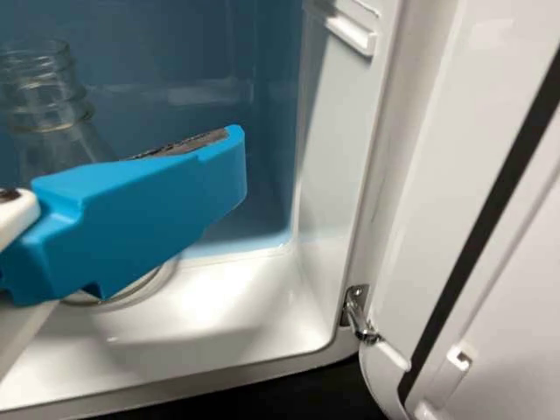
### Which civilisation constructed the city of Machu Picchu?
The Inca civilisation

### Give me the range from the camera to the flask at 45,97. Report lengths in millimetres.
173

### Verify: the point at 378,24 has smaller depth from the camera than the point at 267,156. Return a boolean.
True

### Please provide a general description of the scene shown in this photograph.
A bright blue gripper finger with a dark pad extends in front of a clear glass vessel with a threaded neck. The vessel stands inside a small white compartment with a blue interior wall. A white hinged panel is visible on the right.

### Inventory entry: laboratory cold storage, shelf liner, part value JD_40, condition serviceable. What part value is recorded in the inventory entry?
JD_40

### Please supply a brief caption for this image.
Robot gripper reaching into a compact cabinet

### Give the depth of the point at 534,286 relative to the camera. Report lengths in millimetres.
120

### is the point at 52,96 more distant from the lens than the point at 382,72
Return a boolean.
True

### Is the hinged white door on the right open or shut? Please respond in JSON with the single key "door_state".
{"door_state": "open"}

